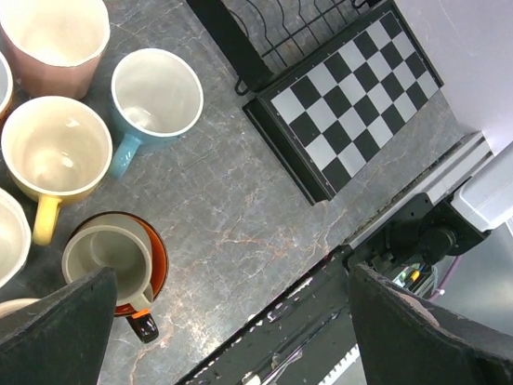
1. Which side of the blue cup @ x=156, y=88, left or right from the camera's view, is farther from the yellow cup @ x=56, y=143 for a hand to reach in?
right
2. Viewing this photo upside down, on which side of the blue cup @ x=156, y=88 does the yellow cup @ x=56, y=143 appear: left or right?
right
